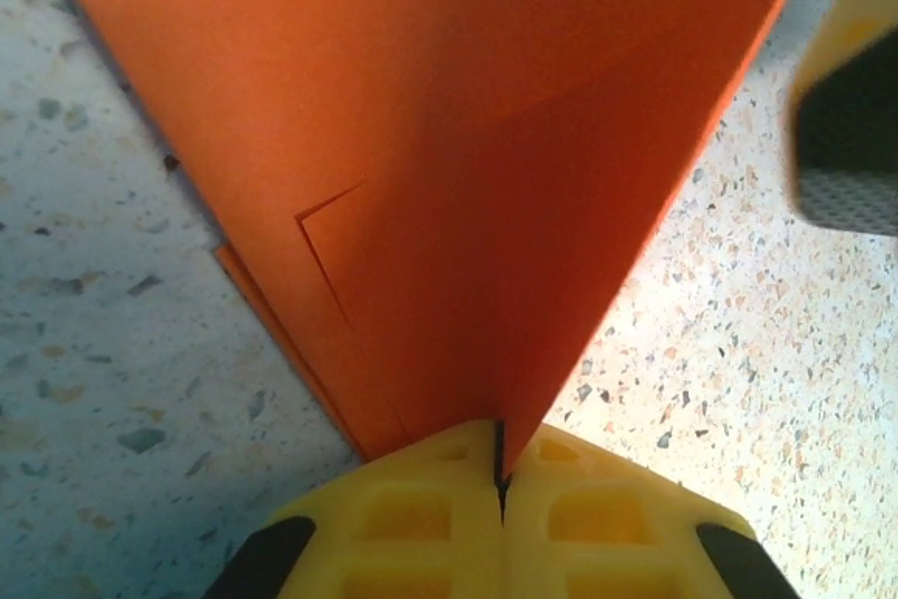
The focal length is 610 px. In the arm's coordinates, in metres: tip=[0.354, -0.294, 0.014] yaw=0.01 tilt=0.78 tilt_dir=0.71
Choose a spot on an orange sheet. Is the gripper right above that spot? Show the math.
Orange sheet: at (436, 81)
Where the gripper would land: (487, 445)
Offset right in the image ≈ -0.013 m
Offset up in the image ≈ 0.054 m
Image right, in the arm's axes = (cos(yaw), sin(yaw)) = (cos(0.01), sin(0.01)) = (1.000, 0.010)
Image up, in the arm's axes = (-sin(yaw), cos(yaw)) = (-0.010, 1.000)
Move = offset right × image right + offset up × image up = -0.013 × (1.000, 0.010) + 0.054 × (-0.010, 1.000) = (-0.014, 0.054) m
Target = tip + move = (0.354, -0.294) + (-0.014, 0.054) = (0.340, -0.240) m
Length of the move = √((-0.014)² + 0.054²) = 0.056 m
Lined up (within 0.02 m)? 0.056 ≥ 0.02, so no
